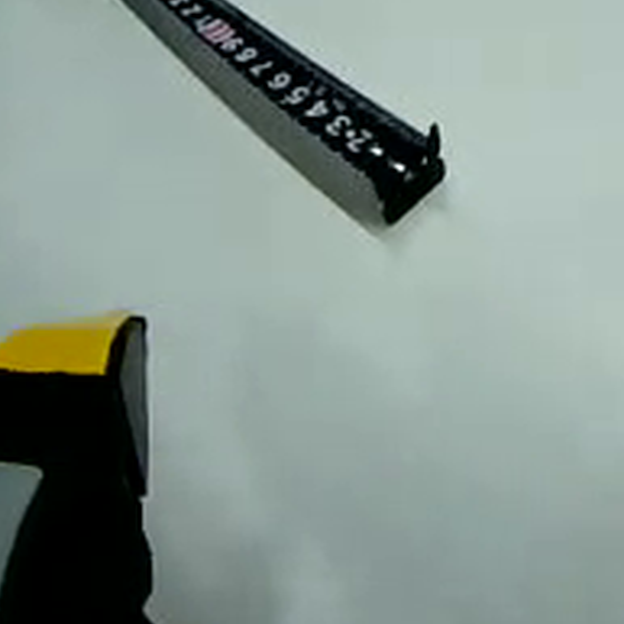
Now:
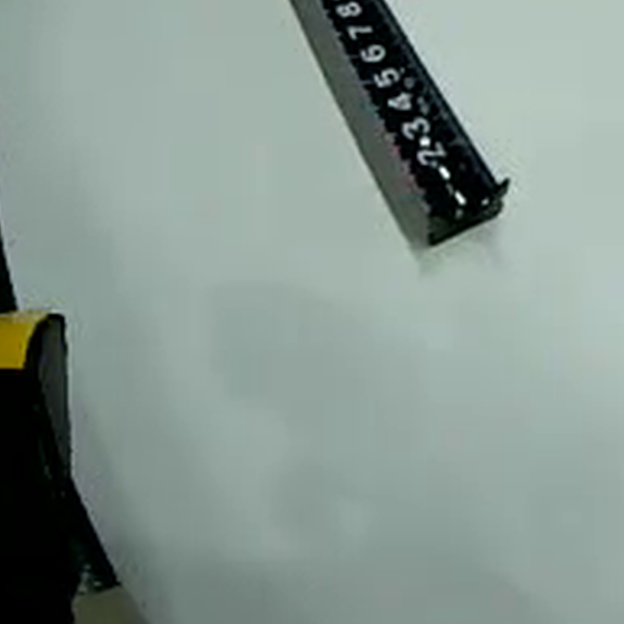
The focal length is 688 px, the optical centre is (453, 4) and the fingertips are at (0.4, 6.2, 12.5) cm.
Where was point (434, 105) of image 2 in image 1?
[349, 100]
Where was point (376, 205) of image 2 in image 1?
[323, 206]
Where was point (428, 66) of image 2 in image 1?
[332, 71]
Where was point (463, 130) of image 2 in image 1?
[383, 110]
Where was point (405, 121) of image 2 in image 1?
[327, 122]
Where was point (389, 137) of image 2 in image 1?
[317, 139]
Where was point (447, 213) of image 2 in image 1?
[396, 186]
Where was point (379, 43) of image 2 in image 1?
[283, 71]
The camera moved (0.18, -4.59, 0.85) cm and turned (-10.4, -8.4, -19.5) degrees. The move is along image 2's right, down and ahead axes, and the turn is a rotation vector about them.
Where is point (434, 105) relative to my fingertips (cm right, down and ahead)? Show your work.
Same point in image 1: (349, 100)
Lens distortion: small
Without the rotation = (349, 100) rotated by (10.4, 8.4, 19.5) degrees = (445, -46)
Disparity in y = -46 - 105 = -151 px
Pixels from centre = -46 - 4 = -50 px
Depth = (focal length × move down - pixels from centre × move ahead) / disparity = (688 × (-4.59) - (-50) × 0.85) / (-151) = (-3157.92 - (-42.5)) / (-151) = -3115.42 / (-151) = 20.6 cm
Right of the camera = (x - centre x) × depth / focal length = (434 - 453) × 20.6 / 688 = -0.6 cm
Down from the camera = (y - centre y) × depth / focal length = (105 - 4) × 20.6 / 688 = 3.0 cm
Offset = (right, down, depth) - fingertips = (-0.6, 3.0, 20.6) - (0.4, 6.2, 12.5) = (-1.0, -3.2, 8.1) cm
Would the fingertips close on that exact spot? no
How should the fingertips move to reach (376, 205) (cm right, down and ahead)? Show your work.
Same point in image 1: (323, 206)
Lens distortion: small
Without the rotation = (323, 206) rotated by (10.4, 8.4, 19.5) degrees = (390, 40)
Disparity in y = 40 - 205 = -165 px
Pixels from centre = 40 - 4 = 36 px
Depth = (focal length × move down - pixels from centre × move ahead) / disparity = (688 × (-4.59) - 36 × 0.85) / (-165) = (-3157.92 - 30.6) / (-165) = -3188.52 / (-165) = 19.3 cm
Right of the camera ≈ -2.2 cm
Down from the camera ≈ 5.8 cm
Offset = (right, down, depth) - fingertips = (-2.2, 5.8, 19.3) - (0.4, 6.2, 12.5) = (-2.6, -0.4, 6.8) cm
Would the fingertips close on that exact spot? no
